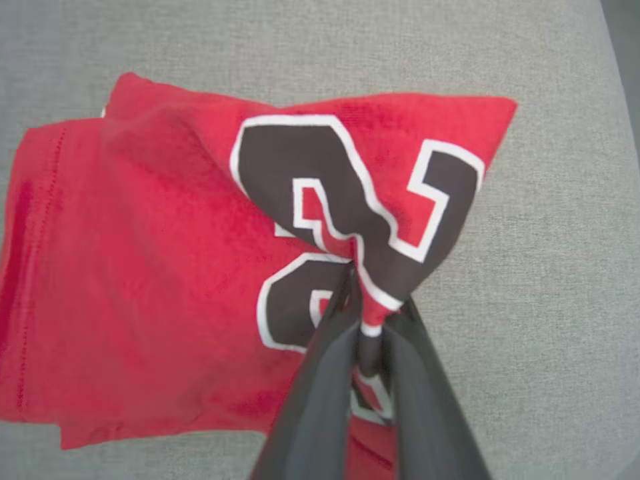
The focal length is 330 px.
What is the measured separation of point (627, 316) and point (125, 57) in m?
0.370

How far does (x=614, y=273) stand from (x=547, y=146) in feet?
0.333

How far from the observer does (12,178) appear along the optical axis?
19.1 cm

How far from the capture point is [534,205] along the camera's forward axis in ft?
0.674

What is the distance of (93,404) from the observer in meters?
0.182

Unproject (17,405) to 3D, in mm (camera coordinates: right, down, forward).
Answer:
(-162, 89, 185)

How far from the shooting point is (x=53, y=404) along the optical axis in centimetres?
18.5

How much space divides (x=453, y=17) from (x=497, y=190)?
13.3 cm

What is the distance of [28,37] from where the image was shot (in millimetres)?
208

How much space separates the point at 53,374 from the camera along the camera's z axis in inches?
7.38

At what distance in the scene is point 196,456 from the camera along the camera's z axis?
18.2cm

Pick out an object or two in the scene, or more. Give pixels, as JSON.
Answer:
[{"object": "folded red black-numbered fabric jersey", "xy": [132, 267]}]

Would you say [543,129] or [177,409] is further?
[543,129]

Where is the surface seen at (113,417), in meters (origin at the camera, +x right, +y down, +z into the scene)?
(-0.109, 0.093, 0.182)

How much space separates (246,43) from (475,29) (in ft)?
0.534

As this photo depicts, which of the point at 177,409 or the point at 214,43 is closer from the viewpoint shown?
the point at 177,409

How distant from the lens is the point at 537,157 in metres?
0.210

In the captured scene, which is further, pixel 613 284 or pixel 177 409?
pixel 613 284
